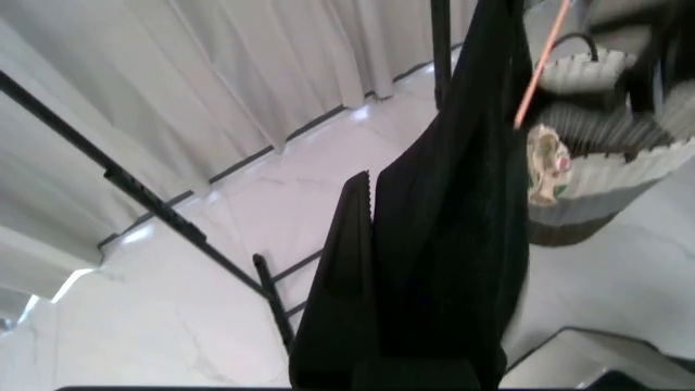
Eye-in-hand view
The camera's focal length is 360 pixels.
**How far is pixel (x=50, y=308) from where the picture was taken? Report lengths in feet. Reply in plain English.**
It's about 4.6 feet away.

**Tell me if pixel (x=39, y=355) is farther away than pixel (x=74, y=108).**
yes

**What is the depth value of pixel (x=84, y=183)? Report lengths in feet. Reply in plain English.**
About 4.4 feet from the camera.

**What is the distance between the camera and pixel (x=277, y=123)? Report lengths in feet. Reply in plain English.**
About 5.1 feet.

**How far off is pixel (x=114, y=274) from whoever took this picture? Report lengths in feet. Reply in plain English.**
Around 4.7 feet.

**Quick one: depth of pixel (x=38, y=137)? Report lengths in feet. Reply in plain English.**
The camera is 3.8 feet from pixel (x=38, y=137).

